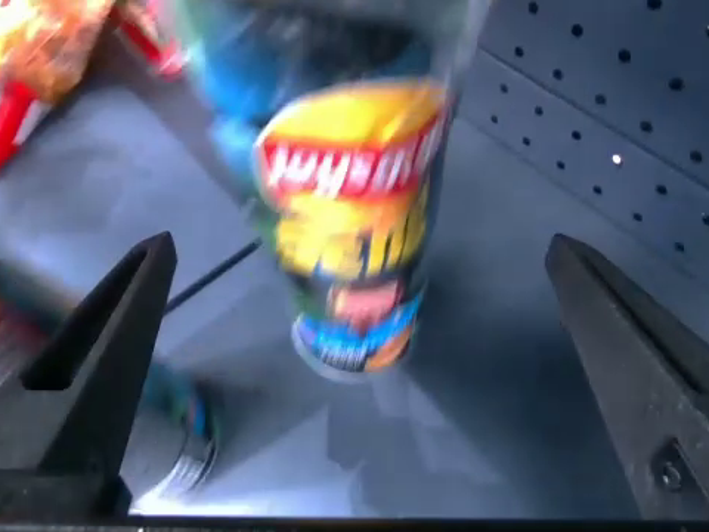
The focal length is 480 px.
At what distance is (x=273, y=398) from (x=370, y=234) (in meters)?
0.147

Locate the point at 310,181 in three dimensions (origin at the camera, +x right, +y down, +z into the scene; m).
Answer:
(-0.009, -0.018, 0.102)

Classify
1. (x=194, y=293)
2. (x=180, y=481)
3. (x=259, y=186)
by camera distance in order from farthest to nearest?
(x=194, y=293) → (x=180, y=481) → (x=259, y=186)

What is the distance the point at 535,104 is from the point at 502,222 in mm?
67

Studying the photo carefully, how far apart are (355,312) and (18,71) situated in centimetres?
29.7

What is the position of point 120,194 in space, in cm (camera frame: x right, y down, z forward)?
(-15.1, -4.6, 30.5)

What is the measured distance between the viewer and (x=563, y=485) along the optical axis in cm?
22.2

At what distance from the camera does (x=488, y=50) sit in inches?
10.99

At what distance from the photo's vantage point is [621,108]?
241 mm

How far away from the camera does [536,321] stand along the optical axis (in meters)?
0.259

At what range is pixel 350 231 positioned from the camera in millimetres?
118

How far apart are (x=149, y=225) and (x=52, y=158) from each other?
9.9 cm

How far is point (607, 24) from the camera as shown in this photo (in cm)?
22.1

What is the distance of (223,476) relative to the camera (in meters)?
0.221

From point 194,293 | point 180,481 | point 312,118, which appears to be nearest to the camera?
point 312,118

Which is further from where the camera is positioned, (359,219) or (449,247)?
(449,247)

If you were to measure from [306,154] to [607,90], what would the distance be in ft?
0.672

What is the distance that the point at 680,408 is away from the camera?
8.0 cm

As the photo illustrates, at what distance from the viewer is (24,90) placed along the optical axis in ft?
1.017

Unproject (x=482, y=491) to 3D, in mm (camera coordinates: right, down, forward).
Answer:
(57, 101, 220)

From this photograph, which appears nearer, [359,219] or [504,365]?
[359,219]

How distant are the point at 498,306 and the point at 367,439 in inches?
3.88

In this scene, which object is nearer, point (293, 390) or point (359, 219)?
point (359, 219)
